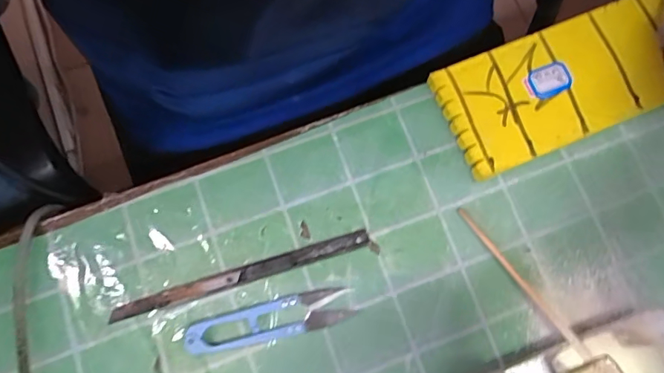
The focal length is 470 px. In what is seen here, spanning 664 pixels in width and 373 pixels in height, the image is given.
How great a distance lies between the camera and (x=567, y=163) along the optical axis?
1.015 feet

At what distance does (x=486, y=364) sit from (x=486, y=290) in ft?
0.148

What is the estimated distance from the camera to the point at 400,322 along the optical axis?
297 millimetres

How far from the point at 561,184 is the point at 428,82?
11.3cm

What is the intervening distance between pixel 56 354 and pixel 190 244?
0.099m

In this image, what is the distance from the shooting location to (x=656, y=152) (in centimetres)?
31.2

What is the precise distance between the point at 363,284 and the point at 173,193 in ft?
0.451

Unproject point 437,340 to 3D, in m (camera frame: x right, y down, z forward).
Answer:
(0.067, 0.097, 0.294)

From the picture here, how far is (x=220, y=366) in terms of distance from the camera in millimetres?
295

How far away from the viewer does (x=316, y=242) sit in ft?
1.016

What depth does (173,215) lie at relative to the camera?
0.316 meters

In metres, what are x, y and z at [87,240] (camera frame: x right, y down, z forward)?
(-0.155, 0.034, 0.315)

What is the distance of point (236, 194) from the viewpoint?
1.044 feet

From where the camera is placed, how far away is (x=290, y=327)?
0.967ft

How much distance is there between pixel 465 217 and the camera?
1.010 feet

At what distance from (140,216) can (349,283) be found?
0.142 metres

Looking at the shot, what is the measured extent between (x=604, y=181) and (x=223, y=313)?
263 millimetres

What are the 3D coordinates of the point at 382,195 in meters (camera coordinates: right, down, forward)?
(0.035, 0.006, 0.315)
